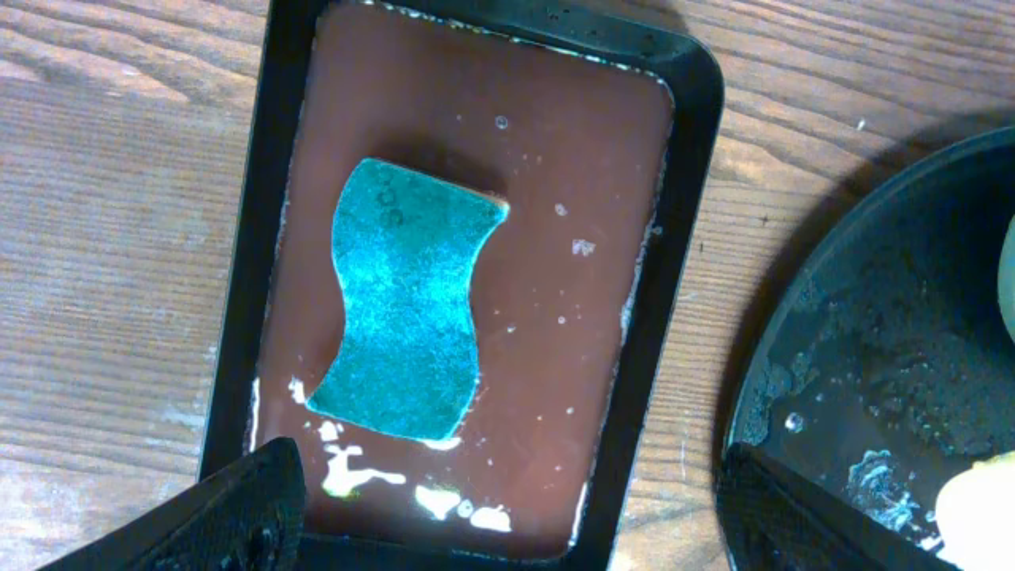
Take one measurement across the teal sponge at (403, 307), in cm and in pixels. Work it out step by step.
Physical span ≈ 11.5 cm
Edges: (382, 433), (427, 175)
Apparent span = √((427 − 382)² + (433 − 175)²) = 262 px
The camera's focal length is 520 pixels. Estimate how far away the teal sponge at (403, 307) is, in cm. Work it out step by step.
Distance from the camera = focal length × physical span ÷ apparent span = 520 × 11.5 ÷ 262 = 22.8 cm
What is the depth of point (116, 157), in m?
0.230
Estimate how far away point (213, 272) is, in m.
0.242
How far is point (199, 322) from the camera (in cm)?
24.4
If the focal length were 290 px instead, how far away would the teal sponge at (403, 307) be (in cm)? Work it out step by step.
Distance from the camera = focal length × physical span ÷ apparent span = 290 × 11.5 ÷ 262 = 12.7 cm
